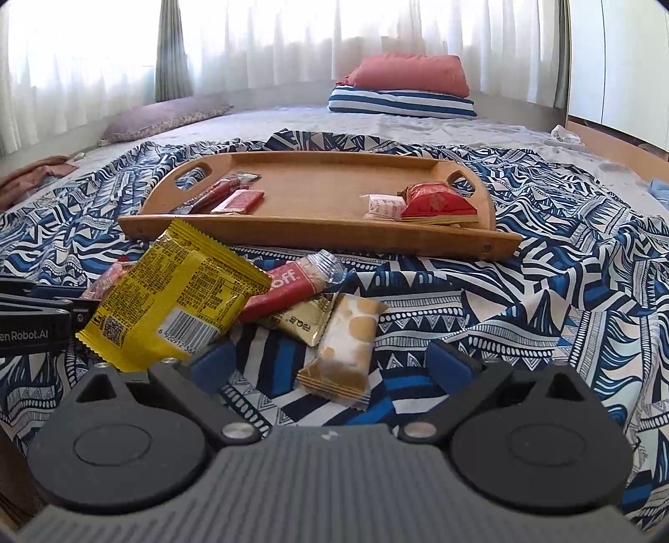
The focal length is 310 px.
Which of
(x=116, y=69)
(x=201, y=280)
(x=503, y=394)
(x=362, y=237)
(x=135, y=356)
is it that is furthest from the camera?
(x=116, y=69)

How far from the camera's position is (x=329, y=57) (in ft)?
4.641

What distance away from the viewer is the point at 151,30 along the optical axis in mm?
1227

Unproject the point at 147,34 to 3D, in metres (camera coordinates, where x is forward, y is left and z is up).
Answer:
(1.213, 1.076, 1.367)

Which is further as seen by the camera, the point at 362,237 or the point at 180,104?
the point at 180,104

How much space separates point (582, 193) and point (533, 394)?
54.8 centimetres

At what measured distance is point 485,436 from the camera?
0.050 meters

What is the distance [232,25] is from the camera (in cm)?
134.3

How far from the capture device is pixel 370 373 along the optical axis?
14.2cm

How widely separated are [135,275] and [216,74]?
6.228 ft

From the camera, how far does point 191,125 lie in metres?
1.246

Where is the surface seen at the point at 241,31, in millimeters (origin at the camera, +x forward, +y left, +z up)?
(1365, 508, 1348)

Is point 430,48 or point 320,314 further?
point 430,48

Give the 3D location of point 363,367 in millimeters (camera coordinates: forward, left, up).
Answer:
(134, -15, -45)

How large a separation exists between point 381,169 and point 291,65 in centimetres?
146.0

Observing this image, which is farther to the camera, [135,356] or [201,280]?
[201,280]

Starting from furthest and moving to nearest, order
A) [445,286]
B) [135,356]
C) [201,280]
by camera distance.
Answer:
[445,286] > [201,280] > [135,356]

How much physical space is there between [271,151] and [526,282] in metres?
0.400

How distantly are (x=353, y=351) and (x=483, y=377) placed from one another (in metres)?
0.073

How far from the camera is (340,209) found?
30.8cm

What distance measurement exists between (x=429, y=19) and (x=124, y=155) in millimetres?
1576

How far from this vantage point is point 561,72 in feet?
3.619

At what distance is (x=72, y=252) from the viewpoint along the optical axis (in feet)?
0.754
